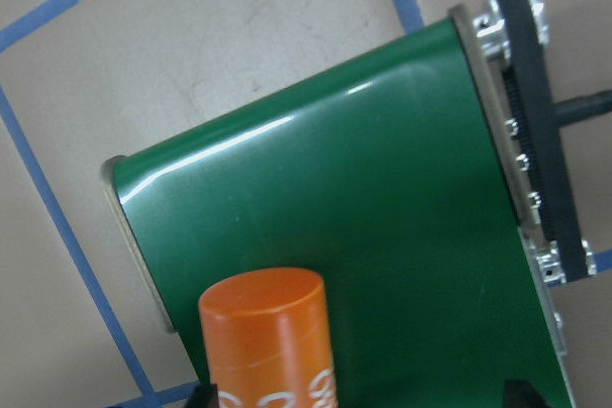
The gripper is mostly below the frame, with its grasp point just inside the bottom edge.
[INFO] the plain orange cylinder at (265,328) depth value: 16.3 centimetres.
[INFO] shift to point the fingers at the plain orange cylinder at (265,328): 3.2 centimetres left, 2.1 centimetres up.
